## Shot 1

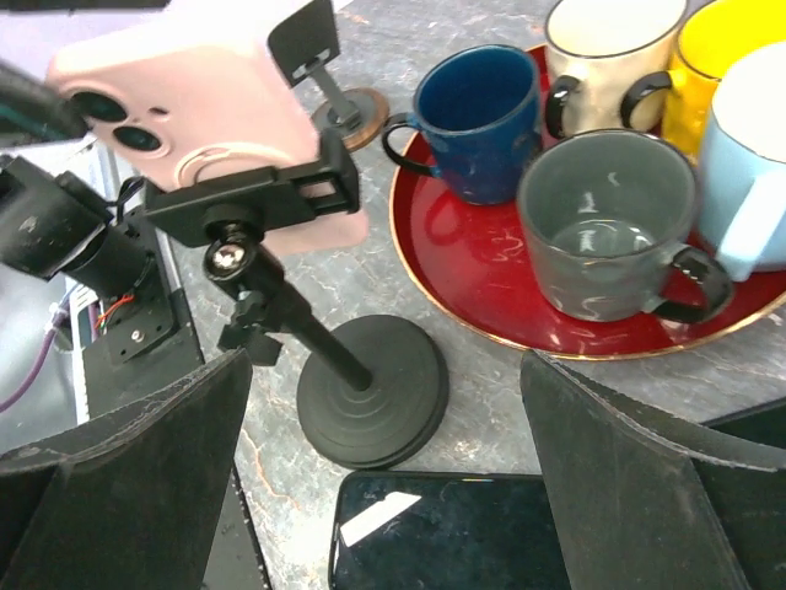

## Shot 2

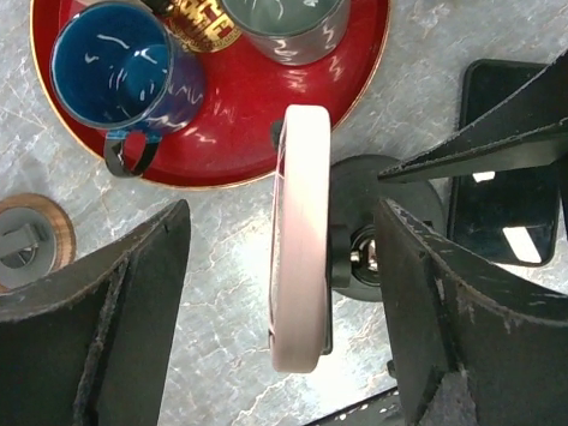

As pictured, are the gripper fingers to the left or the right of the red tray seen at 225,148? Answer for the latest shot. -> right
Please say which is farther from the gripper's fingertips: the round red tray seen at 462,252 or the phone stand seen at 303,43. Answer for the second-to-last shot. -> phone stand
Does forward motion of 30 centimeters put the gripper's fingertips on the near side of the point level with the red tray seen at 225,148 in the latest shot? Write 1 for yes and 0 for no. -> 0
